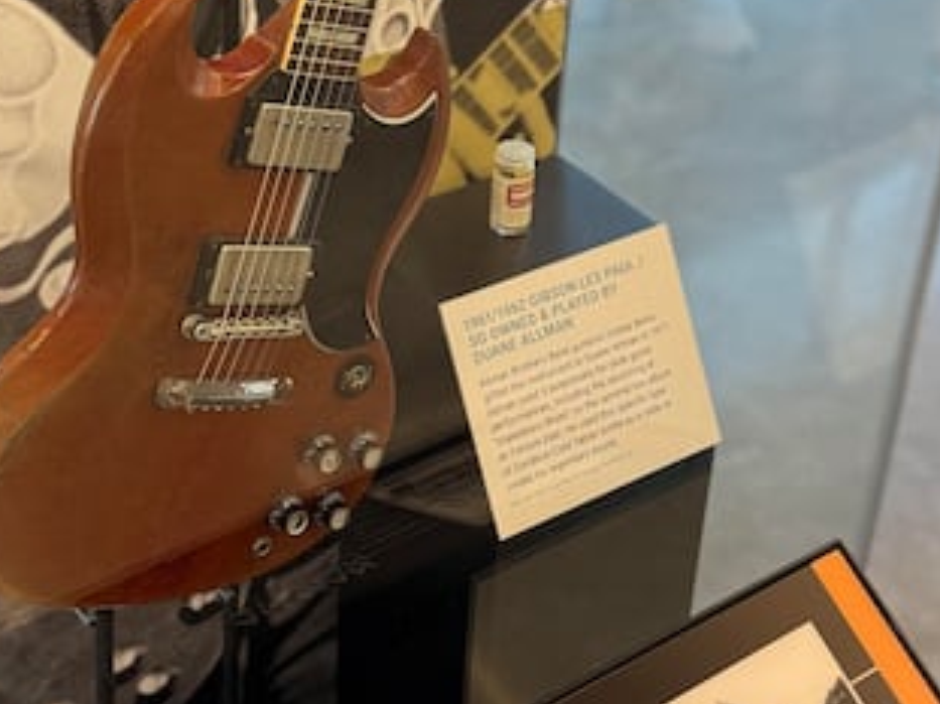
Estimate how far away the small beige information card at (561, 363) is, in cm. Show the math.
Edge pixels: (466, 426), (698, 341)
Real size ≈ 15.4 cm
Apparent size = √((698 − 466)² + (426 − 341)²) = 247 px
Focal length ≈ 1840 px
Depth = focal length × real size ÷ apparent size = 1840 × 15.4 ÷ 247 = 114.7 cm
